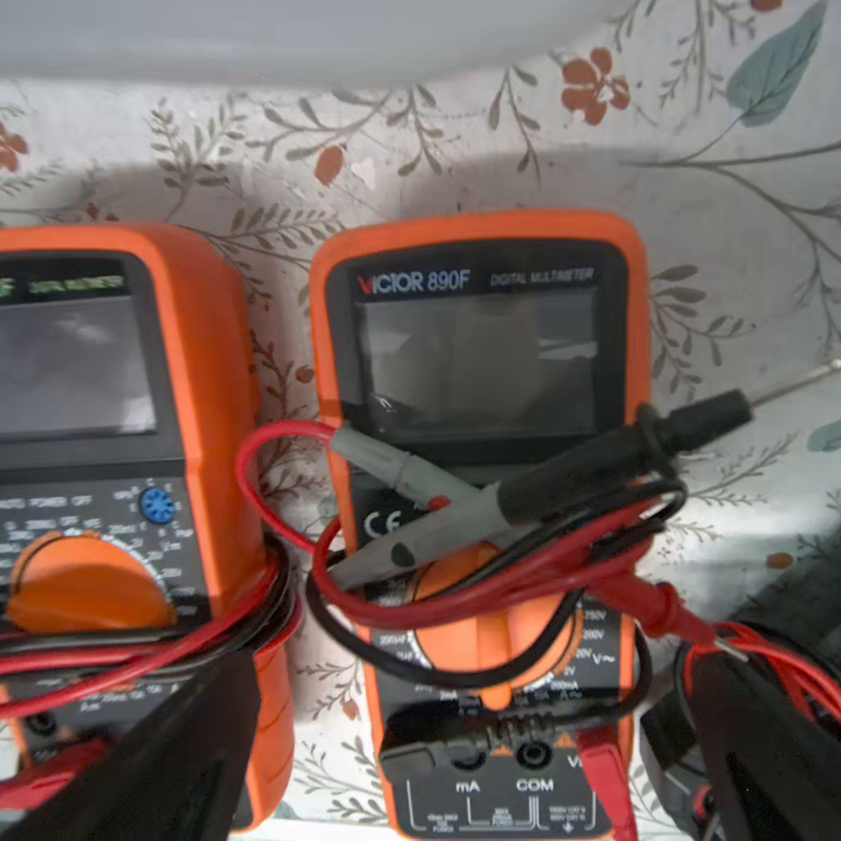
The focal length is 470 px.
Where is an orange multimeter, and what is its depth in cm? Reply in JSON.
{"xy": [68, 340], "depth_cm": 12.1}
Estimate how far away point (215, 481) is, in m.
0.130
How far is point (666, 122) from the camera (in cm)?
13.9
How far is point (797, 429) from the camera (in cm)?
15.5
